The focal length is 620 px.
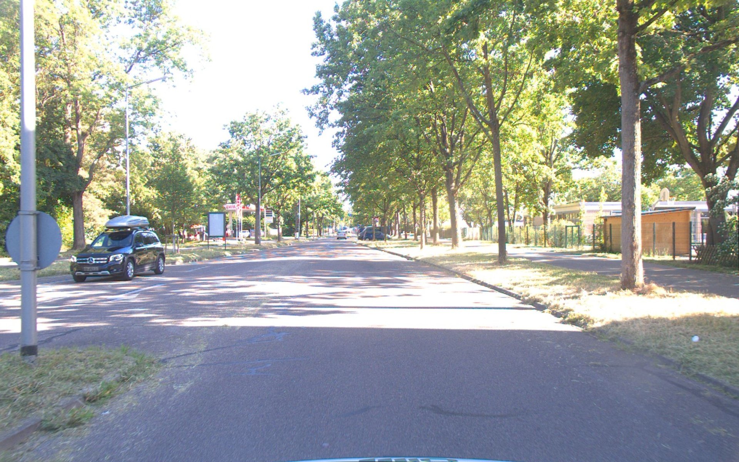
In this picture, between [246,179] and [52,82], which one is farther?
[246,179]

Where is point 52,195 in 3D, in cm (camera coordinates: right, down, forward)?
(-1915, -182, 3681)

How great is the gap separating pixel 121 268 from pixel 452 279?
10825 mm

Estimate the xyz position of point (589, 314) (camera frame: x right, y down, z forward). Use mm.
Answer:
(3558, 1387, 10362)

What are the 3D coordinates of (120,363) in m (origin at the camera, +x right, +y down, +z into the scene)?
(-2.73, 1.39, 6.65)

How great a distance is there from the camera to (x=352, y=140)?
42.4 meters

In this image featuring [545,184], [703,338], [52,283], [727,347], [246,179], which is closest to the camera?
[727,347]

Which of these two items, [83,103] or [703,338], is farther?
[83,103]

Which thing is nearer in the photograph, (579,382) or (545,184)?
(579,382)

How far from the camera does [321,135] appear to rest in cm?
3481

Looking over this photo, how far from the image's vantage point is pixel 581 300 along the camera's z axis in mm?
11671

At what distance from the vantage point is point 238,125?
206 feet

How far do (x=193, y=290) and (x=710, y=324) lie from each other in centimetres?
1151

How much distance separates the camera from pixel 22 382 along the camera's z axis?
5353 millimetres

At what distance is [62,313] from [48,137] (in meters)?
30.7

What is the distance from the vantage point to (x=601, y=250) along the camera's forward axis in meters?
34.0

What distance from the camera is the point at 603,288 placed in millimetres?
13276

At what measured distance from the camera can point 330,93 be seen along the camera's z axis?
3608 centimetres

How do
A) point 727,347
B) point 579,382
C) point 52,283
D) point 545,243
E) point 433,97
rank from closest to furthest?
point 579,382 → point 727,347 → point 52,283 → point 433,97 → point 545,243

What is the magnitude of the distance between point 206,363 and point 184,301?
6419 millimetres

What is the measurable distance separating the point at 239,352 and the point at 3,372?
2.57 m

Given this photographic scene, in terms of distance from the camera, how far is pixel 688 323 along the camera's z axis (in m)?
9.08

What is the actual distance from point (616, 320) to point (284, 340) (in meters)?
5.08
